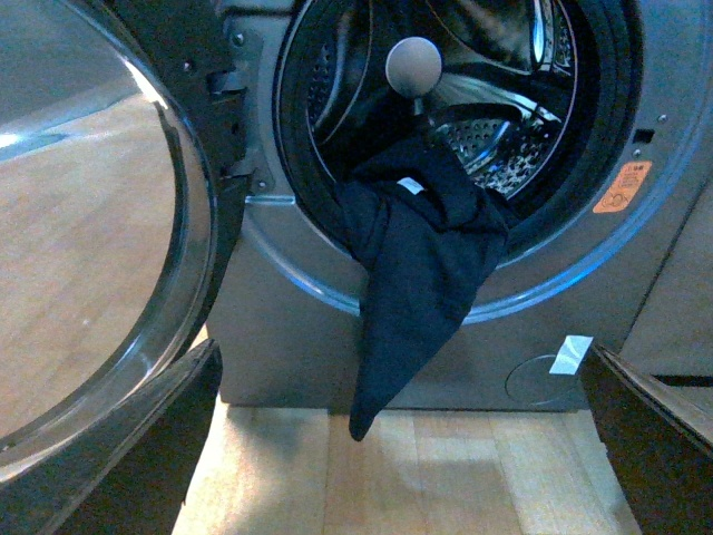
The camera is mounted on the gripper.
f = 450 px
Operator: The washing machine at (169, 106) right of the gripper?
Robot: No
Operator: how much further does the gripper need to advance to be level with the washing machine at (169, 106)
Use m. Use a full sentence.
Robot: Along the tool axis, the washing machine at (169, 106) sits beyond the tool tip by 0.250 metres.
